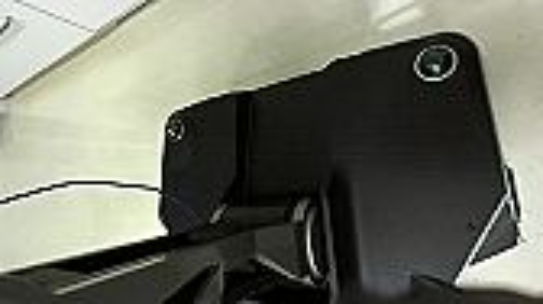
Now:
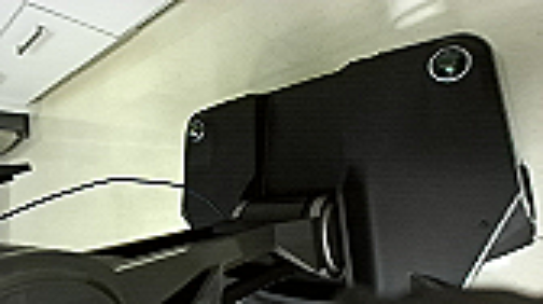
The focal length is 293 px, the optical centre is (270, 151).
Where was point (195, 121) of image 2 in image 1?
[173, 120]
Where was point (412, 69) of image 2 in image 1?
[398, 68]
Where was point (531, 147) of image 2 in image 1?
[513, 149]
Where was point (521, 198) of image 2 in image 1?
[508, 201]
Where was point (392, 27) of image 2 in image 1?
[376, 27]
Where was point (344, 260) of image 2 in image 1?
[328, 266]
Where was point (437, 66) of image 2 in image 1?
[424, 65]
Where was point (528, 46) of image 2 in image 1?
[510, 48]
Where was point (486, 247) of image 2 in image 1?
[473, 250]
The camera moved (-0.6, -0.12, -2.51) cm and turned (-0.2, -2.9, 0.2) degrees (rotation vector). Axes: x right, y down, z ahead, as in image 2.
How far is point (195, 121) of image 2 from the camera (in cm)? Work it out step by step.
In image 1: (173, 120)
Lens distortion: small
With the camera's turn undone = (173, 120) rotated by (0.2, 2.9, -0.2) degrees = (189, 120)
Shift in x = 189 - 195 = -6 px, too small to triangulate
Depth ~ 73.2 cm
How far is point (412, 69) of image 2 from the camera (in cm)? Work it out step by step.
In image 1: (398, 68)
Lens distortion: small
With the camera's turn undone = (398, 68) rotated by (0.2, 2.9, -0.2) degrees = (416, 64)
Shift in y = 64 - 69 = -5 px, too small to triangulate
Depth ~ 46.8 cm
